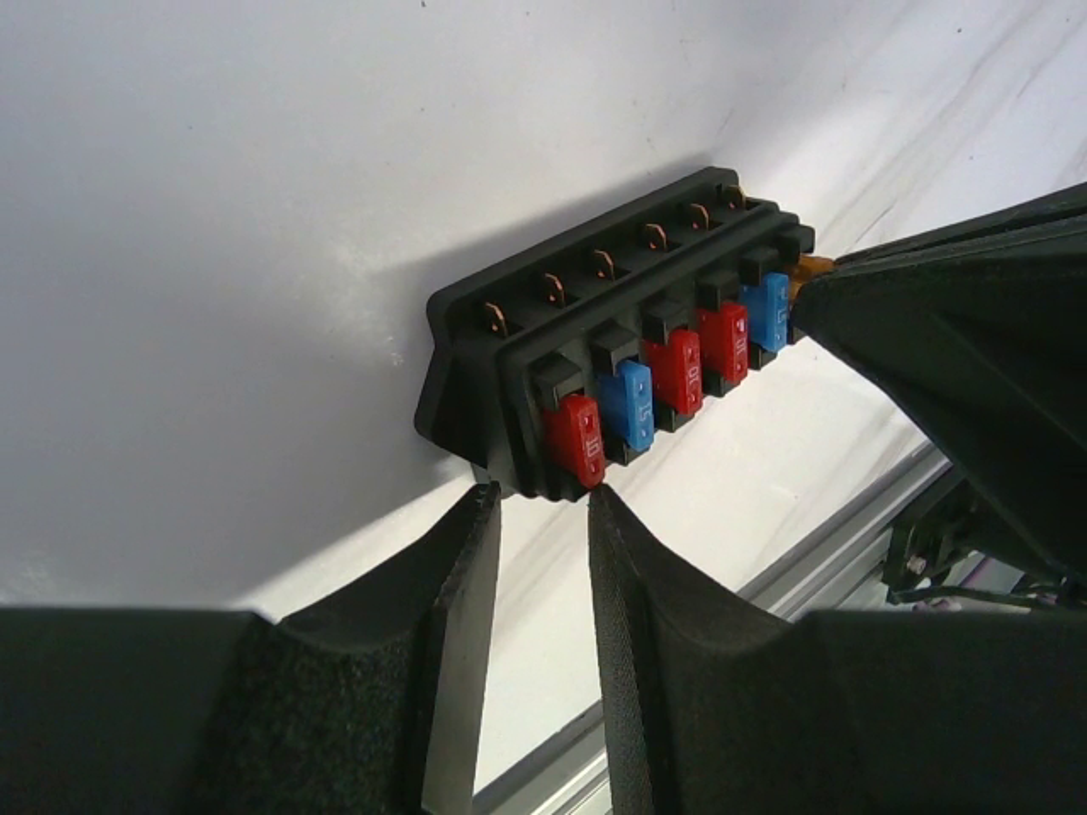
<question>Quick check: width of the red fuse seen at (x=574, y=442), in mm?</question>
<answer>Approx. 10 mm.</answer>
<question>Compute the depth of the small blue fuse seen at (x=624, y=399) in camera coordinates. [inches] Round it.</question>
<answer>Approx. 5 in.</answer>
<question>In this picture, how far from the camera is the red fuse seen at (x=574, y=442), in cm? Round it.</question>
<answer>Approx. 13 cm.</answer>
